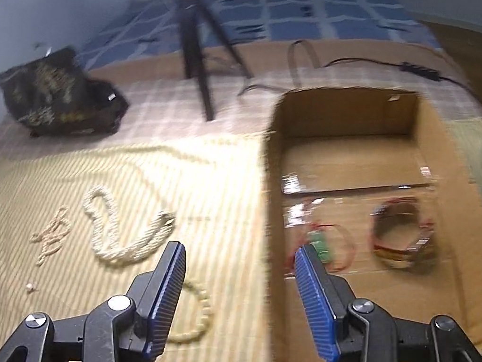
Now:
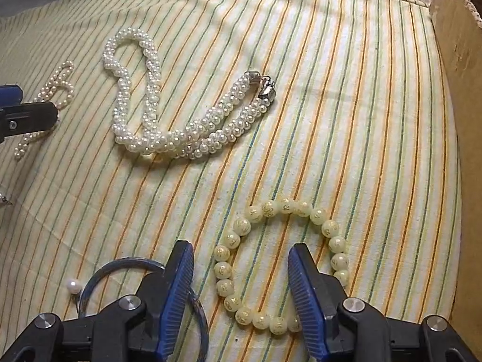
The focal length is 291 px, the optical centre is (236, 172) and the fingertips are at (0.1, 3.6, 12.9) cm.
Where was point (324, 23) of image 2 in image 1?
[205, 170]
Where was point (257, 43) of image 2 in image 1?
[167, 191]
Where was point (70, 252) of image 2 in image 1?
[76, 312]
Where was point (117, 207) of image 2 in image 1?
[100, 287]
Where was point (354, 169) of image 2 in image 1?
[214, 257]
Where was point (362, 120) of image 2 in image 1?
[220, 229]
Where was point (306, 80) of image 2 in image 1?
[191, 212]
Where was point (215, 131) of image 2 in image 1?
[145, 245]
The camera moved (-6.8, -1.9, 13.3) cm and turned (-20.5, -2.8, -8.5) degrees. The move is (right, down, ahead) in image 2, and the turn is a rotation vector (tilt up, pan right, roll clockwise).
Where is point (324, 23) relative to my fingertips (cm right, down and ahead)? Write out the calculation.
In image 1: (205, 170)
Lens distortion: too large to triangulate
Estimated depth ≈ 16.6 cm
Right of the camera ≈ 5.7 cm
Down from the camera ≈ -9.7 cm
Offset = (right, down, depth) − fingertips = (5.7, -9.7, 16.6) − (0.1, 3.6, 12.9) = (5.6, -13.3, 3.7) cm
Between the fingers? no
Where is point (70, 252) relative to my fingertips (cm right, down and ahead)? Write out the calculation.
In image 1: (76, 312)
Lens distortion: too large to triangulate
Estimated depth ≈ 13.5 cm
Right of the camera ≈ -9.0 cm
Down from the camera ≈ 4.3 cm
Offset = (right, down, depth) − fingertips = (-9.0, 4.3, 13.5) − (0.1, 3.6, 12.9) = (-9.1, 0.7, 0.6) cm
Between the fingers? no
